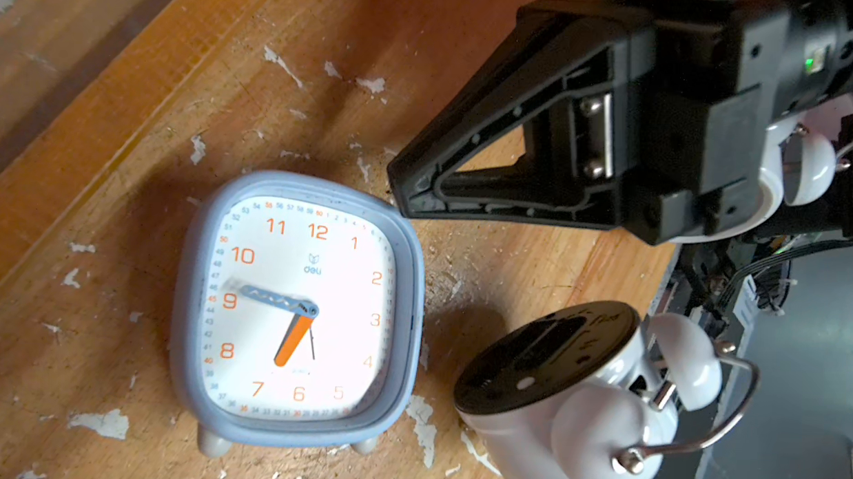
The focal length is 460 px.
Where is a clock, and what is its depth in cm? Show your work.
Pixel: (299, 301)
Edges: (173, 314), (422, 314)
Size in pixels = 422 − 173 = 249 px
True size ≈ 8.9 cm
Distance from the camera = focal length × true size ÷ size in pixels = 460 × 8.9 ÷ 249 = 16.4 cm
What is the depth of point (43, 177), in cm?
14.0
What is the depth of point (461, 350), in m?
0.24
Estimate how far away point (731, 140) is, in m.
0.14
